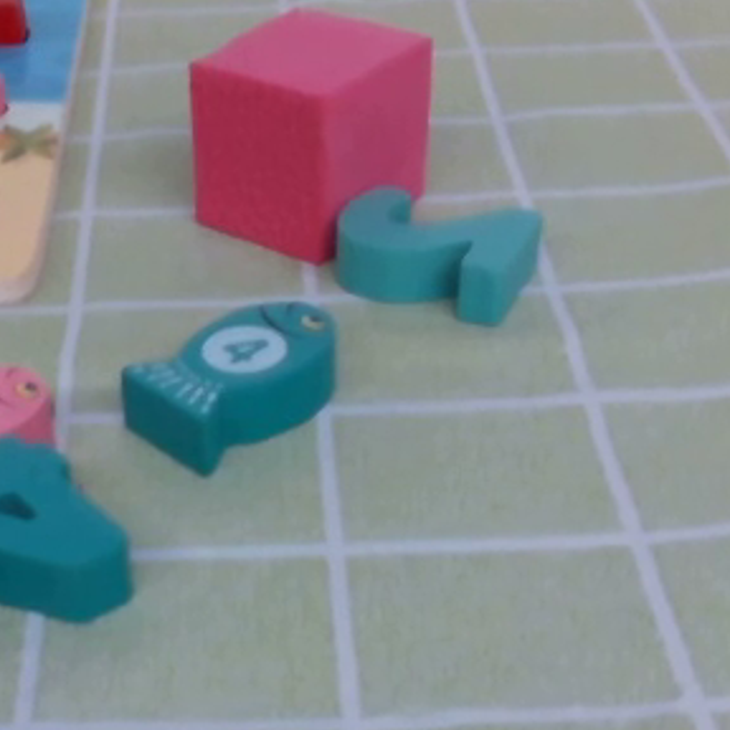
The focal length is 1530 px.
* **the pink cube depth estimate (centimeters):** 35.6
* **the pink cube grip opening (centimeters):** 5.9
